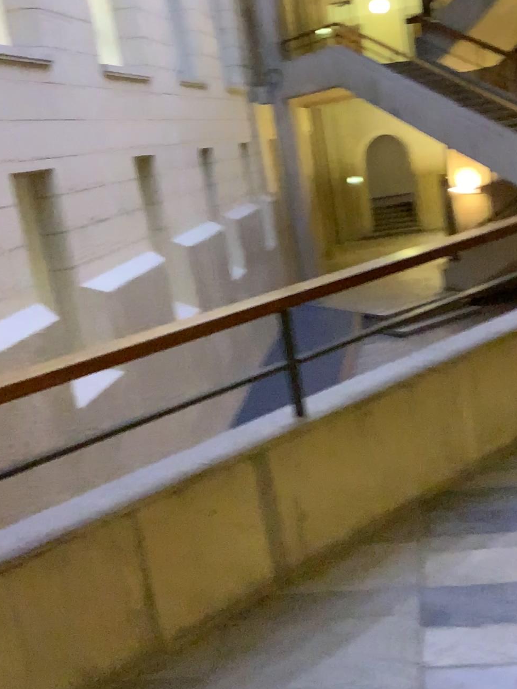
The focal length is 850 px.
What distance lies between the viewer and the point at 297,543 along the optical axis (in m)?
2.92

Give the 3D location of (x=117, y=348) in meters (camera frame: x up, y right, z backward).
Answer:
(-0.01, -0.40, -2.46)

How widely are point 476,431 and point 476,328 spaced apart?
0.46 meters

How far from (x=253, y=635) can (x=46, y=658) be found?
591 mm

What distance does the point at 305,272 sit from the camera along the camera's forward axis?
3189 millimetres

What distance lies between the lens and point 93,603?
2.45 m

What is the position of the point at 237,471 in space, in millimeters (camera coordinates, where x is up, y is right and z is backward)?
(-410, -67, -2753)

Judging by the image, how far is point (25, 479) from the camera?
7.92 ft

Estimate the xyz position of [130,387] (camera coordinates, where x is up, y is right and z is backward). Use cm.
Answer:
(-13, -38, -253)

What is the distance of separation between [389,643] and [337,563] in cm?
50

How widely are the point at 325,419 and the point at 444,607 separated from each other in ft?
2.50

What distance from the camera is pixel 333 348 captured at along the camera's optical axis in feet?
11.1

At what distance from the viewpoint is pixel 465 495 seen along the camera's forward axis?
322cm

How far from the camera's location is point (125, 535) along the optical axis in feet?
8.20

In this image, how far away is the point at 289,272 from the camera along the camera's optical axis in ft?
10.4

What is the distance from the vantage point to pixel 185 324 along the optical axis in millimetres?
2603
